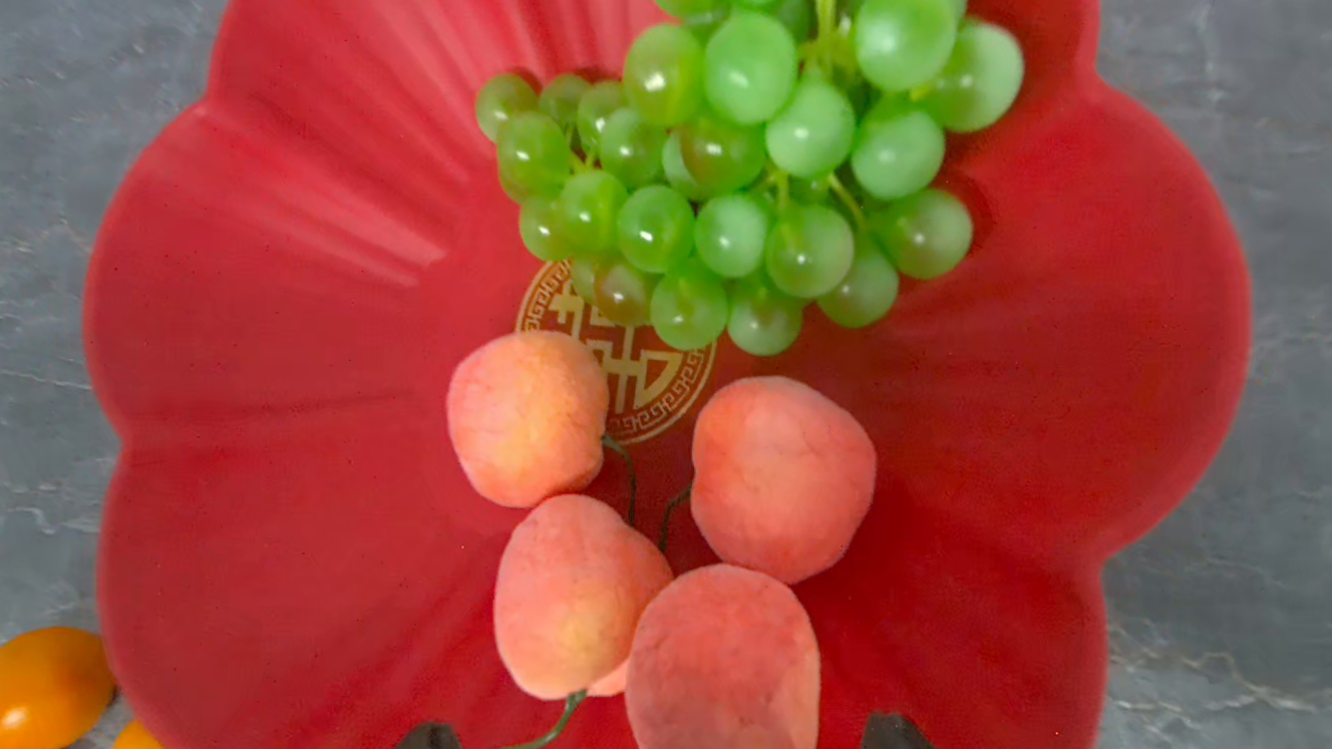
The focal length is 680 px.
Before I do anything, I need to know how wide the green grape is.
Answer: I'd put it at 1.7 centimetres.
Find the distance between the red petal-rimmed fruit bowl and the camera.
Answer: I'd say 19.0 centimetres.
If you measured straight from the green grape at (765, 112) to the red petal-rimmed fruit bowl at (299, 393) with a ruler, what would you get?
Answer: Around 14.5 centimetres.
